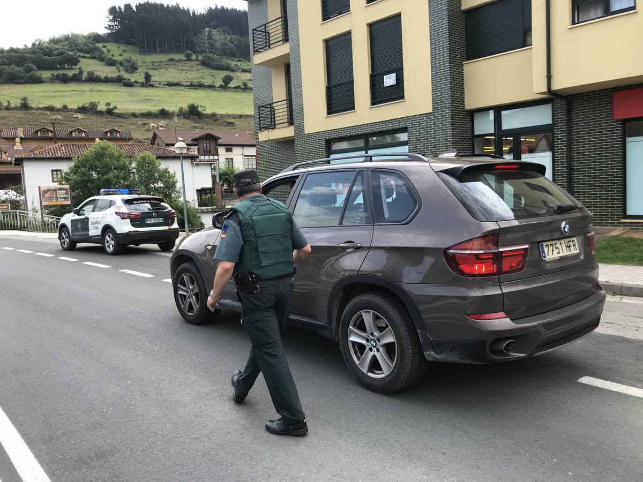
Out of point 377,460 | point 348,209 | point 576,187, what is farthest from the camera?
point 576,187

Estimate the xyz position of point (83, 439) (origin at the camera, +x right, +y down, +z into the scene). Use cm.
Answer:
(-152, 127, 349)

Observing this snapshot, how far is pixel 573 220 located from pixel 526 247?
0.66 metres

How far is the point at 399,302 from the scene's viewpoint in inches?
153

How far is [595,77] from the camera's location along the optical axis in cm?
1212

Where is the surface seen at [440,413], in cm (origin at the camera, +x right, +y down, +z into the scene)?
(80, 116, 369)

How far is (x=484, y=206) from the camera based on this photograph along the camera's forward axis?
145 inches

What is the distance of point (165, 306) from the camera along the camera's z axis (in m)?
7.52

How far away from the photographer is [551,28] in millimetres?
12758

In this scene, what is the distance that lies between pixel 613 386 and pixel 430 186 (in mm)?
2017

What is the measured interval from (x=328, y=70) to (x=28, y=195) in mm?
45986

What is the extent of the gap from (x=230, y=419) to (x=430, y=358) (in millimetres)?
1421

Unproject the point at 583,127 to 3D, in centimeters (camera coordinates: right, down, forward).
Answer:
(631, -273, 1317)

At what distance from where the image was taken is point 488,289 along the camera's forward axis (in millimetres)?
3467

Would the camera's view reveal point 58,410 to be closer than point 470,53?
Yes

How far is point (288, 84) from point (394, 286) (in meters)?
19.1

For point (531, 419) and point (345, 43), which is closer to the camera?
point (531, 419)

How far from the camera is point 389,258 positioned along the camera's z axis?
3.88 m

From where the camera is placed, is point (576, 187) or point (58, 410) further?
point (576, 187)

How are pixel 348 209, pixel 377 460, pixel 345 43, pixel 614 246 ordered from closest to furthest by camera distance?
pixel 377 460, pixel 348 209, pixel 614 246, pixel 345 43

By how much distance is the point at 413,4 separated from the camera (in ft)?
51.7

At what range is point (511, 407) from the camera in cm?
374

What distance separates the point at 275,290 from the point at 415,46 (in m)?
14.1
